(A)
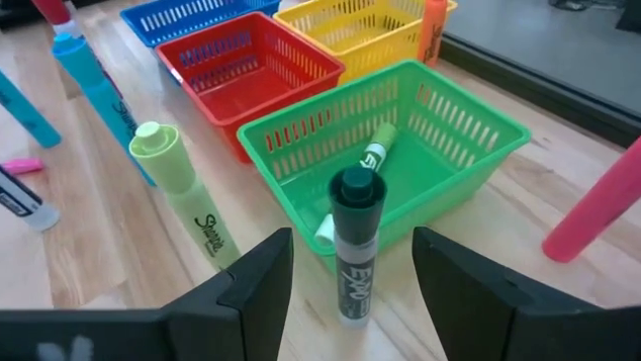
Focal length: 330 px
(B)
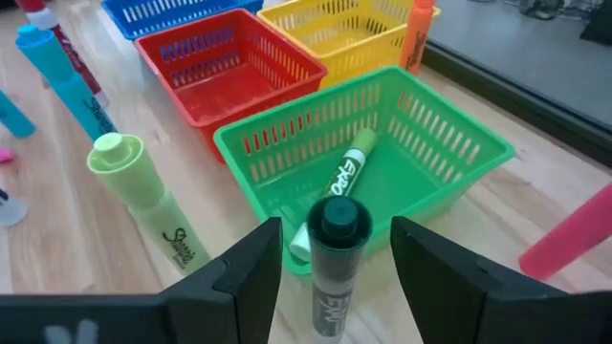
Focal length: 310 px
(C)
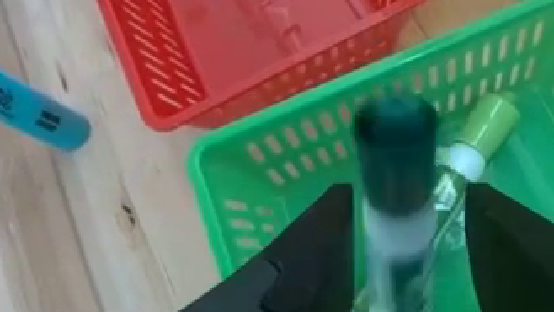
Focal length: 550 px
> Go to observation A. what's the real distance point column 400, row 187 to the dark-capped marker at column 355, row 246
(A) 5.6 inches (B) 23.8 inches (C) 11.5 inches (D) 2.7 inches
(A) 5.6 inches
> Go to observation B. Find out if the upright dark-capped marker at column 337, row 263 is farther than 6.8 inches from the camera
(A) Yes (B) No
(B) No
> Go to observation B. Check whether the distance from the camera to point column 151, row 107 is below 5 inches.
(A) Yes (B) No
(B) No
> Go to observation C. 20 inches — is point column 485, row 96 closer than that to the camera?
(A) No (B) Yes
(B) Yes
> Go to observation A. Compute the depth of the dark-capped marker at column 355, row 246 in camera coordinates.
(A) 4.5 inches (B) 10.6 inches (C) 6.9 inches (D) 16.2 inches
(A) 4.5 inches
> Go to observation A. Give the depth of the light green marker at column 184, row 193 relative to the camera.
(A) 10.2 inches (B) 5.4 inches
(B) 5.4 inches
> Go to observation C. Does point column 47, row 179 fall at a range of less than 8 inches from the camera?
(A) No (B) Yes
(A) No
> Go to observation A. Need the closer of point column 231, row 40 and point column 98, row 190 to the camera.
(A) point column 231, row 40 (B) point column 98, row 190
(B) point column 98, row 190
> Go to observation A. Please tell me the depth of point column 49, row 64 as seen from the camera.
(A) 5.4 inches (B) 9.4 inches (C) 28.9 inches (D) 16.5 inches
(D) 16.5 inches
